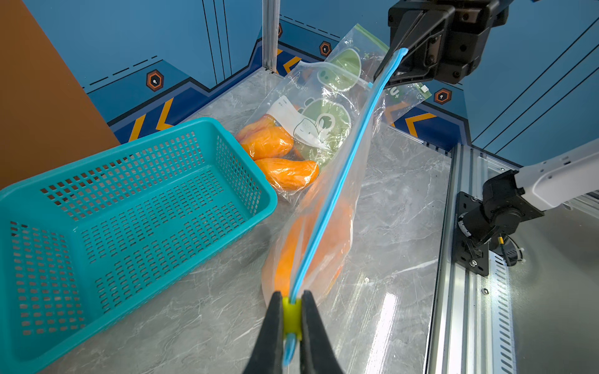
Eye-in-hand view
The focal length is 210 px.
**Question:** How much larger is the depth of the point at [233, 112] than that of the yellow slider at [291, 315]? Answer in a sentence.
**Answer:** The depth gap between the yellow slider at [291, 315] and the farther point at [233, 112] is 54.6 cm.

**Question:** How much larger is the depth of the point at [396, 190] than that of the point at [442, 53]? Answer in a sentence.
**Answer:** The depth gap between the point at [442, 53] and the farther point at [396, 190] is 30.6 cm.

**Question:** How much larger is the depth of the point at [481, 81] than that of the point at [219, 150]? Answer in a sentence.
**Answer:** The depth gap between the point at [219, 150] and the farther point at [481, 81] is 9.9 cm.

**Question:** need distance the yellow slider at [291, 315] to the point at [533, 63]
Reply in plain English.
**Answer:** Straight-line distance, the yellow slider at [291, 315] to the point at [533, 63]: 77.2 cm.

**Question:** camera to the point at [154, 200] distance pls
Answer in a sentence.
**Answer:** The estimated depth of the point at [154, 200] from the camera is 44.0 cm.

**Question:** What's the length of the vector from the point at [219, 150] to the point at [396, 190]? Answer in a sentence.
**Answer:** The distance from the point at [219, 150] to the point at [396, 190] is 44.4 cm.

